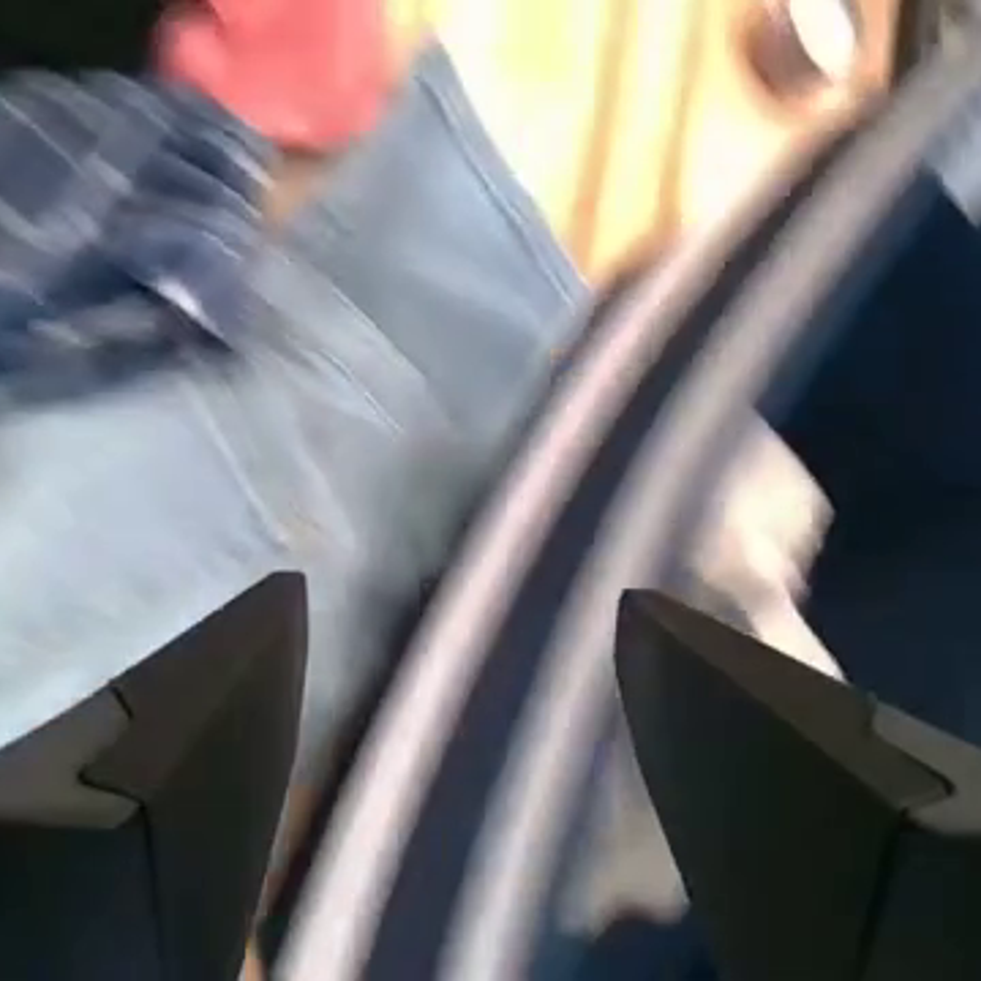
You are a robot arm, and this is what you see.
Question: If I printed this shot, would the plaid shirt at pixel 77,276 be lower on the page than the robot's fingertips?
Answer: No

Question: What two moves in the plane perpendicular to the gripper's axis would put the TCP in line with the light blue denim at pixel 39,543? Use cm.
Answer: Left by 10.5 centimetres, down by 4.6 centimetres

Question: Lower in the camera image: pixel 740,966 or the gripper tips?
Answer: Pixel 740,966

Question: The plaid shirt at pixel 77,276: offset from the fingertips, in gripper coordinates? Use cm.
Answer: Left by 10.0 centimetres, up by 2.2 centimetres, forward by 18.0 centimetres

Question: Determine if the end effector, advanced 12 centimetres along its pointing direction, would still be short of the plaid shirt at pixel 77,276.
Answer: Yes

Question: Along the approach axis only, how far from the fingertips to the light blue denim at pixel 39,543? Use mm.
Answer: 135 millimetres

